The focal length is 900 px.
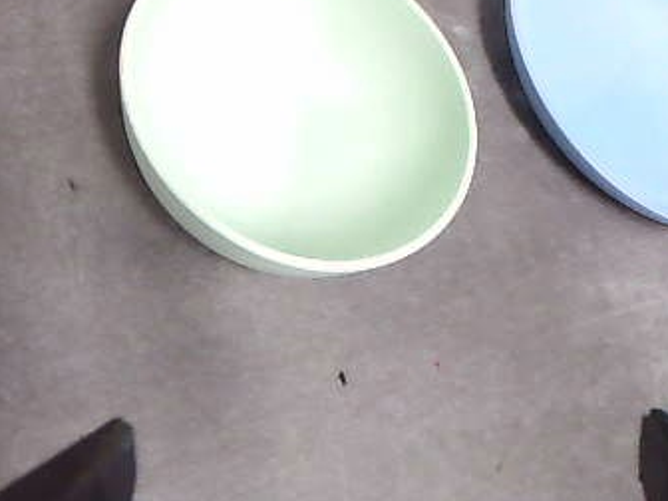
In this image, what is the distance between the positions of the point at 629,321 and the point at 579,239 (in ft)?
0.146

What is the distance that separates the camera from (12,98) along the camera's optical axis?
34.2 centimetres

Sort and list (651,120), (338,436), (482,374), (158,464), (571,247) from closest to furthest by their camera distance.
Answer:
(158,464) → (338,436) → (482,374) → (571,247) → (651,120)

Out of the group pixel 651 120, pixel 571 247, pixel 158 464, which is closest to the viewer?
pixel 158 464

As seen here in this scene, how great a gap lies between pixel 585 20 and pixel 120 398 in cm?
31.0

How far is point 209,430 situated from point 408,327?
3.68 inches

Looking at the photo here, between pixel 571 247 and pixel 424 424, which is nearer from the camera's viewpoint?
pixel 424 424

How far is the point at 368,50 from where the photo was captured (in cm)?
37.5

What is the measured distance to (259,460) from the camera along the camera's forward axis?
329 millimetres

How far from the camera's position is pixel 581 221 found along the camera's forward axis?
0.428m

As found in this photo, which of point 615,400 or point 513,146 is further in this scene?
point 513,146

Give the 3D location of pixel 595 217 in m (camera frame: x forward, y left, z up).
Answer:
(0.433, -0.127, 0.016)

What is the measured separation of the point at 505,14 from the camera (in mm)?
442

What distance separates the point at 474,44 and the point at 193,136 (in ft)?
0.541

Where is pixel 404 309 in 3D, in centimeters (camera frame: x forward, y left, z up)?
(37.5, -2.9, -2.4)

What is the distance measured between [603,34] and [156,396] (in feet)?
0.999

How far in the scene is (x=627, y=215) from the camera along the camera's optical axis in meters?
0.442

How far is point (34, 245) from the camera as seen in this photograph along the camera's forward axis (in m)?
0.326

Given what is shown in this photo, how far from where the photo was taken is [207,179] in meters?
0.347

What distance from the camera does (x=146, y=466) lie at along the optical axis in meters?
0.313

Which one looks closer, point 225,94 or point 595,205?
point 225,94

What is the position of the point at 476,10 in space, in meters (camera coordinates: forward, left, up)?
(0.450, -0.072, 0.122)

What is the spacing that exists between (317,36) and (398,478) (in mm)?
182
